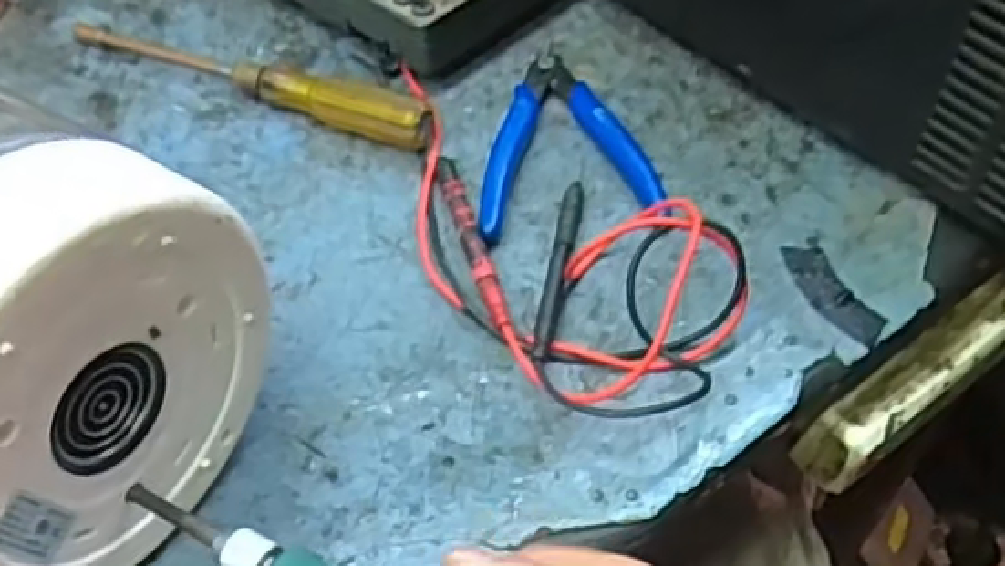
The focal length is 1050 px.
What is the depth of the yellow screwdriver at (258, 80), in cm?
51.0
